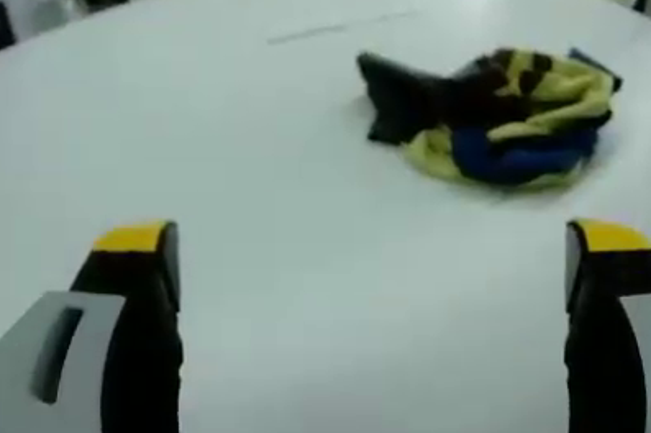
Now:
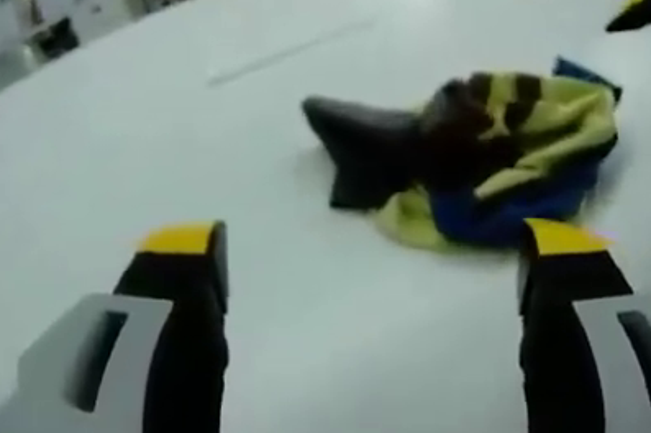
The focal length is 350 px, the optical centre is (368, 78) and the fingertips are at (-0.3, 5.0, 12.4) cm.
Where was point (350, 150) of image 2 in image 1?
[391, 92]
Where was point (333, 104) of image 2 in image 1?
[382, 58]
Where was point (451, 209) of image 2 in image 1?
[469, 148]
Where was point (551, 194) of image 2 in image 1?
[553, 150]
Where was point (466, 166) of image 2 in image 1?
[482, 113]
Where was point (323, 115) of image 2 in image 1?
[374, 65]
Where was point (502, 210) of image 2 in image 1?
[511, 155]
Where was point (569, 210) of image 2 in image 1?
[567, 167]
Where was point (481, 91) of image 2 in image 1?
[503, 58]
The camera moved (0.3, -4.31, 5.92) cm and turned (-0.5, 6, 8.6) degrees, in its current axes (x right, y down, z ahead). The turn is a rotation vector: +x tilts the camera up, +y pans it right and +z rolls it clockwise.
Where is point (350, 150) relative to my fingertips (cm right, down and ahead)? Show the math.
Same point in image 1: (391, 92)
Lens distortion: small
Without the rotation = (391, 92) rotated by (0.5, -6, -8.6) degrees = (356, 88)
Disparity in y = 88 - 150 = -62 px
Pixels from centre = 88 - 78 = 10 px
Depth = (focal length * move down - pixels from centre * move ahead) / disparity = (350 * (-4.31) - 10 * 5.92) / (-62) = (-1508.5 - 59.2) / (-62) = -1567.7 / (-62) = 25.3 cm
Right of the camera = (x - centre x) * depth / focal length = (350 - 368) * 25.3 / 350 = -1.3 cm
Down from the camera = (y - centre y) * depth / focal length = (150 - 78) * 25.3 / 350 = 5.2 cm
Offset = (right, down, depth) - fingertips = (-1.3, 5.2, 25.3) - (-0.3, 5.0, 12.4) = (-1.0, 0.2, 12.9) cm
Would the fingertips close on that exact spot? no
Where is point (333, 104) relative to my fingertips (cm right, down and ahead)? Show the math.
Same point in image 1: (382, 58)
Lens distortion: small
Without the rotation = (382, 58) rotated by (0.5, -6, -8.6) degrees = (342, 56)
Disparity in y = 56 - 104 = -48 px
Pixels from centre = 56 - 78 = -22 px
Depth = (focal length * move down - pixels from centre * move ahead) / disparity = (350 * (-4.31) - (-22) * 5.92) / (-48) = (-1508.5 - (-130.24)) / (-48) = -1378.26 / (-48) = 28.7 cm
Right of the camera = (x - centre x) * depth / focal length = (333 - 368) * 28.7 / 350 = -2.9 cm
Down from the camera = (y - centre y) * depth / focal length = (104 - 78) * 28.7 / 350 = 2.1 cm
Offset = (right, down, depth) - fingertips = (-2.9, 2.1, 28.7) - (-0.3, 5.0, 12.4) = (-2.6, -2.9, 16.3) cm
Would the fingertips close on that exact spot? no
